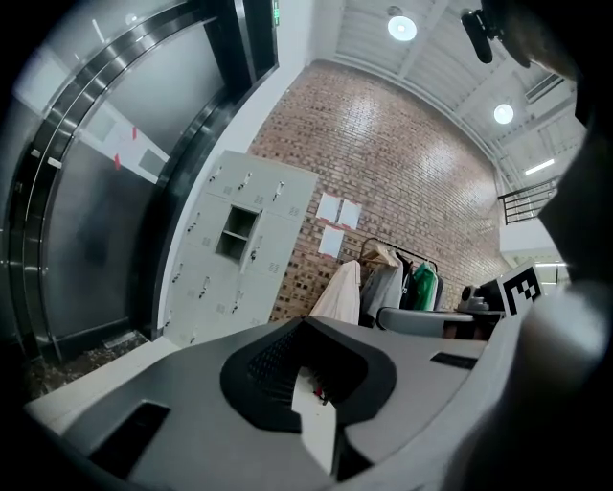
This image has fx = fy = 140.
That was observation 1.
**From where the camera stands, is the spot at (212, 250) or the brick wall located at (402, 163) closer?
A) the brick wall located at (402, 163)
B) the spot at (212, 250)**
B

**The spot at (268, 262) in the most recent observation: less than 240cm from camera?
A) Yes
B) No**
A

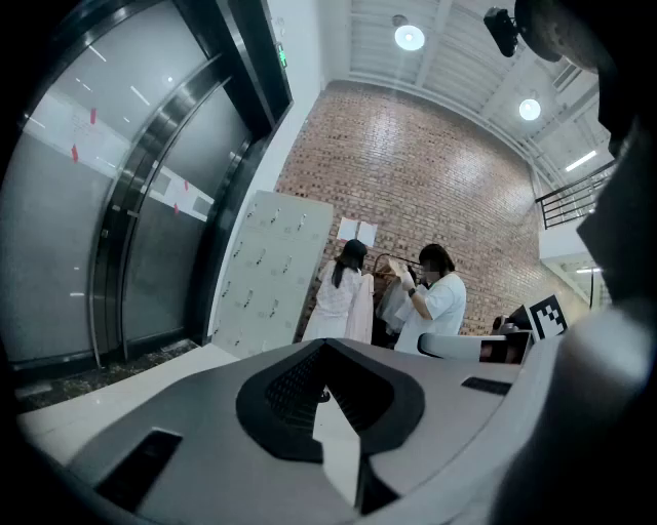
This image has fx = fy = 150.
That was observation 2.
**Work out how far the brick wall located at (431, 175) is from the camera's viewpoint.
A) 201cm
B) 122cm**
A

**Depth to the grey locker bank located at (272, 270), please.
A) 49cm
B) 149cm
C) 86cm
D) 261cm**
B

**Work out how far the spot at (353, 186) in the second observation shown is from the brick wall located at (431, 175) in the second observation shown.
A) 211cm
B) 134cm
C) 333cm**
B

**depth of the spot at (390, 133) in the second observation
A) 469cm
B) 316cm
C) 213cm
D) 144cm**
C

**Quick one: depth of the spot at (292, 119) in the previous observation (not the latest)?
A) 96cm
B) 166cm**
B

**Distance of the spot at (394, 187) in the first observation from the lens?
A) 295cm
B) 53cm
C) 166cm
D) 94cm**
C

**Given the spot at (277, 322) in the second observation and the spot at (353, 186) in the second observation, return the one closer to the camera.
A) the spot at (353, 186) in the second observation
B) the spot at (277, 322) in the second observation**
B

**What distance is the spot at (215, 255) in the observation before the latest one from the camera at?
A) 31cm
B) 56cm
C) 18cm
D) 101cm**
D

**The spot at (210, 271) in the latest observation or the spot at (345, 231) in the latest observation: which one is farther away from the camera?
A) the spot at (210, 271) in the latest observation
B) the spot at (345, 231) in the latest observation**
B

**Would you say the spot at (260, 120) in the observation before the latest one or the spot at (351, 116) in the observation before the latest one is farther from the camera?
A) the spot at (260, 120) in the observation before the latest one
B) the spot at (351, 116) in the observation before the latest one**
B

